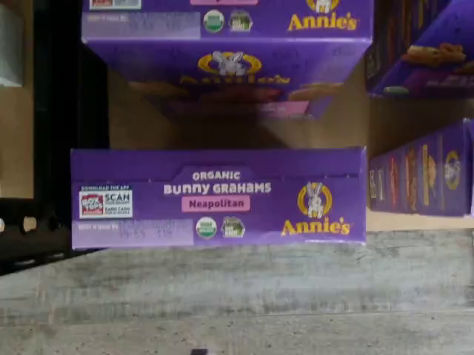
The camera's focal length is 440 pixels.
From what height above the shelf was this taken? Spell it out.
forty-one centimetres
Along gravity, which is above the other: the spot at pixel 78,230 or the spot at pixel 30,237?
the spot at pixel 78,230
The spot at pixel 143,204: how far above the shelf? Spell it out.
twenty-one centimetres
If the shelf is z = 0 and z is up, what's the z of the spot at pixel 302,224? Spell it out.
twenty centimetres
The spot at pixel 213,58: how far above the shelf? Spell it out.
eighteen centimetres
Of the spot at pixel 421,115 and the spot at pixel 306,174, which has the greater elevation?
the spot at pixel 306,174
